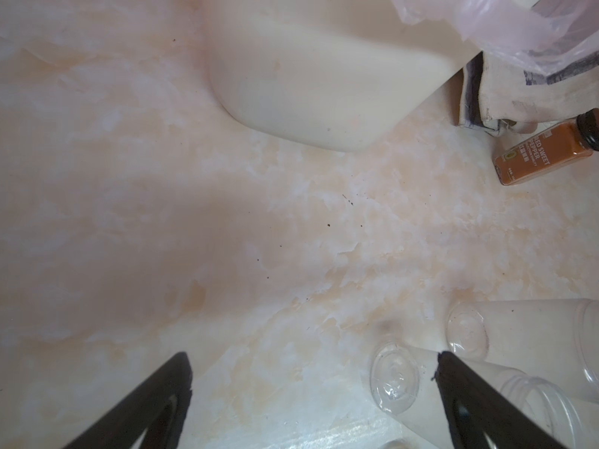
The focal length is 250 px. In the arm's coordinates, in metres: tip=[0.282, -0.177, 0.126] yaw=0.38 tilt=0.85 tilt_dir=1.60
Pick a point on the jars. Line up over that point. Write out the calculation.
Jars: at (396, 373)
Going straight down, the gripper lands at: (262, 334)
Offset right in the picture ~ 0.121 m
Offset up in the picture ~ -0.034 m
Picture right, in the arm's axes = (cos(yaw), sin(yaw)) = (cos(0.38), sin(0.38)) = (0.929, 0.371)
Picture up, in the arm's axes = (-sin(yaw), cos(yaw)) = (-0.371, 0.929)
Move = offset right * picture right + offset up * picture up = 0.121 * (0.929, 0.371) + (-0.034) * (-0.371, 0.929) = (0.125, 0.013) m
Goal = tip + move = (0.282, -0.177) + (0.125, 0.013) = (0.407, -0.164) m
Length of the move = sqrt(0.125**2 + 0.013**2) = 0.126 m
Already lined up (within 0.02 m)? 0.126 >= 0.02, so no
